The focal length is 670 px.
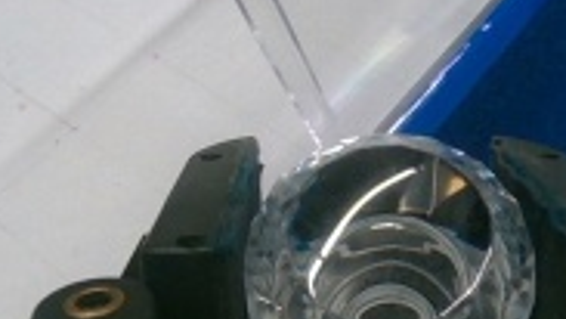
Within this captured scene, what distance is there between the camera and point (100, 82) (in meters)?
0.189

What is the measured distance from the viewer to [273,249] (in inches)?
3.47

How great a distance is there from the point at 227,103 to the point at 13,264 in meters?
0.065

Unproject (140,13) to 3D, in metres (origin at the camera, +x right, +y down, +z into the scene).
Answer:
(-0.040, -0.041, 0.201)

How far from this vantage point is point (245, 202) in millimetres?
95

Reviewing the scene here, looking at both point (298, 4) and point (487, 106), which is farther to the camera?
point (298, 4)

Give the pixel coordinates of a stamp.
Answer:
[388, 289]

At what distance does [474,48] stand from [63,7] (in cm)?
11.9

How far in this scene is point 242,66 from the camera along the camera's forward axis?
7.32 inches

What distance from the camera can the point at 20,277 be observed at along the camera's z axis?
15.8 cm

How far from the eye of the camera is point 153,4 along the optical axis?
20.3 cm

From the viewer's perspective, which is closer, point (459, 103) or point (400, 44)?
point (459, 103)

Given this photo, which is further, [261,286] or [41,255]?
[41,255]

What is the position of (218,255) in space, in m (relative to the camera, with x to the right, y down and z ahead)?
(-0.008, 0.011, 0.080)

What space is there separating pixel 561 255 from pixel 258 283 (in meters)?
0.039

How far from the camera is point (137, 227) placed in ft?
0.532

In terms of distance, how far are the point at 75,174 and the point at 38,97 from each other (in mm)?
29

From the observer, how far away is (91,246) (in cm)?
16.1
